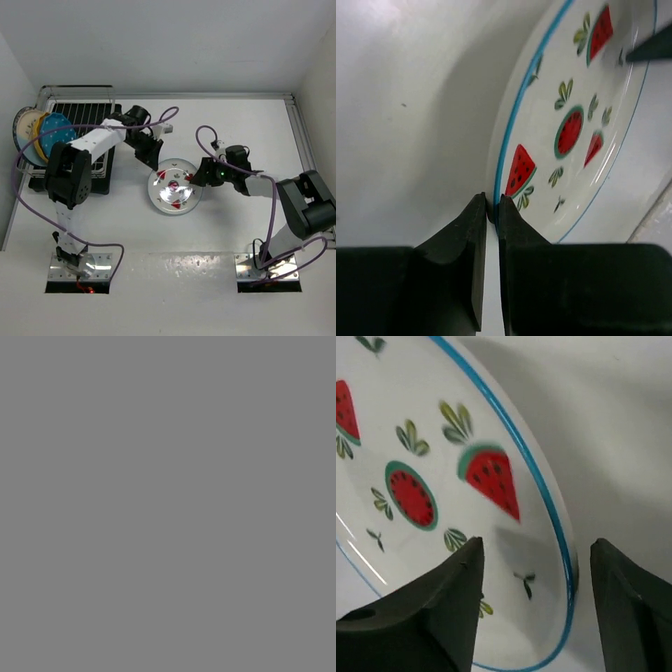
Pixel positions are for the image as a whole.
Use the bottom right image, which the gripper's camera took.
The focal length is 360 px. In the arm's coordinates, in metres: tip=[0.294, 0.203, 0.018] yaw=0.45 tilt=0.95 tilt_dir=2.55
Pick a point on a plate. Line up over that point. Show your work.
Plate: at (409, 453)
Where the gripper would land: (577, 534)
Offset right in the picture ~ -0.074 m
Offset up in the picture ~ 0.040 m
Picture right, in the arm's axes = (cos(yaw), sin(yaw)) = (cos(0.45), sin(0.45)) = (0.900, 0.435)
Picture up, in the arm's axes = (-sin(yaw), cos(yaw)) = (-0.435, 0.900)
Move = offset right * picture right + offset up * picture up = -0.074 * (0.900, 0.435) + 0.040 * (-0.435, 0.900) = (-0.084, 0.004) m
Target = tip + move = (0.294, 0.203) + (-0.084, 0.004) = (0.210, 0.207) m
Length of the move = sqrt((-0.084)**2 + 0.004**2) = 0.084 m
Lined up already (within 0.02 m)? 0.084 >= 0.02, so no
